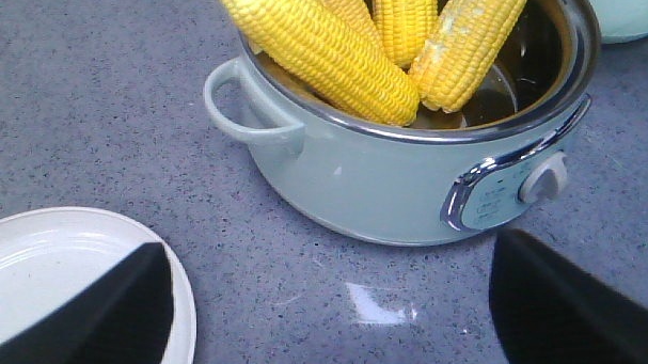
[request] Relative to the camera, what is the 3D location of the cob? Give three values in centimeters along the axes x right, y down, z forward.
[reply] (-1.6, -5.9, 31.1)
